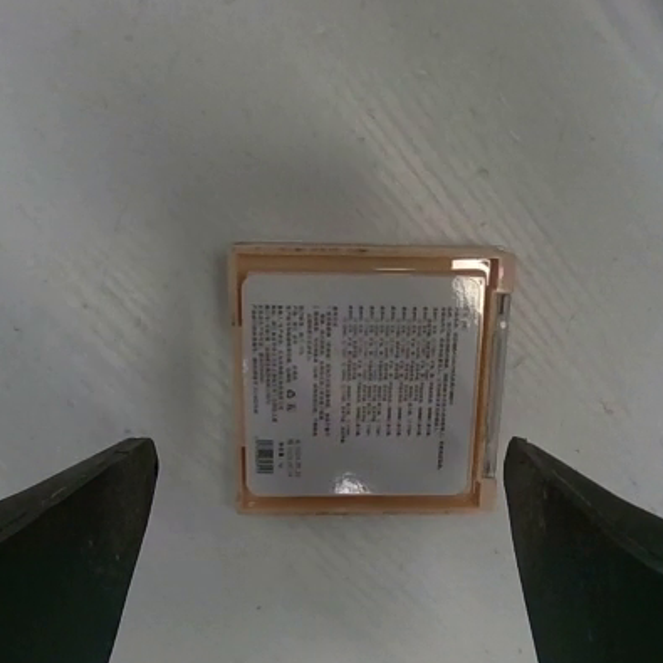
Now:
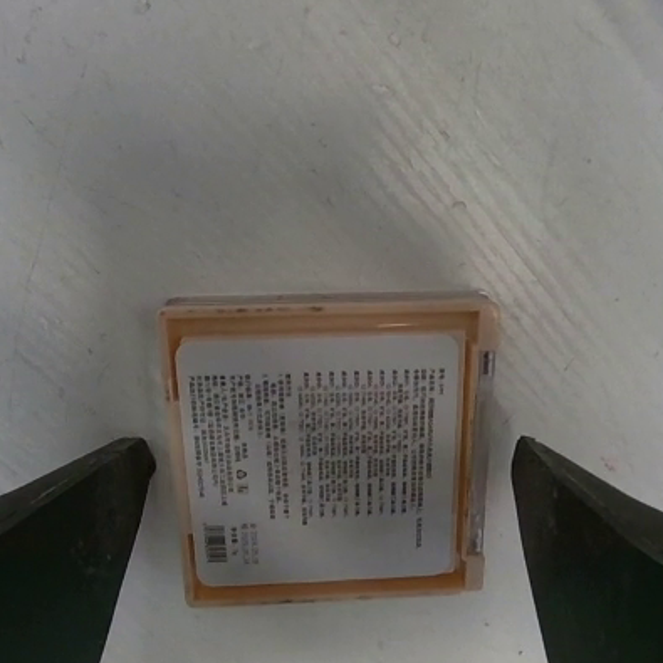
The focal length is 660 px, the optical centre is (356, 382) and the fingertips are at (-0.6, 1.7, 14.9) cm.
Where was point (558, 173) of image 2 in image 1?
[566, 148]
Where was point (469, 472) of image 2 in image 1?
[485, 401]
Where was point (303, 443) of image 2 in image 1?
[345, 368]
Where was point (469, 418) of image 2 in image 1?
[487, 352]
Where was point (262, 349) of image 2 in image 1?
[315, 284]
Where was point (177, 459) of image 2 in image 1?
[236, 379]
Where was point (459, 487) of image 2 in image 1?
[476, 414]
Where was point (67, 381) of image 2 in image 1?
[145, 312]
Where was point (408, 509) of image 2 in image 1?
[432, 432]
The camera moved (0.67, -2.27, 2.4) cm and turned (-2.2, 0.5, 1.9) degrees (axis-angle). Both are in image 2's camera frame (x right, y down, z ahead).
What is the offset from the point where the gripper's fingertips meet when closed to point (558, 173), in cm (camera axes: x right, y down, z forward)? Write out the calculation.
Same point in image 1: (566, 148)
Lens distortion: small
Corrected for the turn = (566, 148) rotated by (2.2, -0.5, -1.9) degrees = (554, 113)
Disparity in y = 113 − 173 = -60 px
Pixels from centre = 113 − 382 = -269 px
Depth = (focal length × move down − pixels from centre × move ahead) ÷ disparity = (660 × (-2.27) − (-269) × 2.4) ÷ (-60) = (-1498.2 − (-645.6)) ÷ (-60) = -852.6 ÷ (-60) = 14.2 cm
Right of the camera = (x − centre x) × depth ÷ focal length = (558 − 356) × 14.2 ÷ 660 = 4.3 cm
Down from the camera = (y − centre y) × depth ÷ focal length = (173 − 382) × 14.2 ÷ 660 = -4.5 cm
From the fingertips = (right, down, depth) − fingertips = (4.3, -4.5, 14.2) − (-0.6, 1.7, 14.9) = (4.9, -6.2, -0.7) cm
Between the fingers? no
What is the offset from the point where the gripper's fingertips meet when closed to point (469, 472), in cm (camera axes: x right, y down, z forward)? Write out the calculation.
Same point in image 1: (485, 401)
Lens distortion: small
Corrected for the turn = (485, 401) rotated by (2.2, -0.5, -1.9) degrees = (479, 371)
Disparity in y = 371 − 472 = -101 px
Pixels from centre = 371 − 382 = -11 px
Depth = (focal length × move down − pixels from centre × move ahead) ÷ disparity = (660 × (-2.27) − (-11) × 2.4) ÷ (-101) = (-1498.2 − (-26.4)) ÷ (-101) = -1471.8 ÷ (-101) = 14.6 cm
Right of the camera = (x − centre x) × depth ÷ focal length = (469 − 356) × 14.6 ÷ 660 = 2.5 cm
Down from the camera = (y − centre y) × depth ÷ focal length = (472 − 382) × 14.6 ÷ 660 = 2.0 cm
From the fingertips = (right, down, depth) − fingertips = (2.5, 2.0, 14.6) − (-0.6, 1.7, 14.9) = (3.1, 0.3, -0.3) cm
Between the fingers? maybe
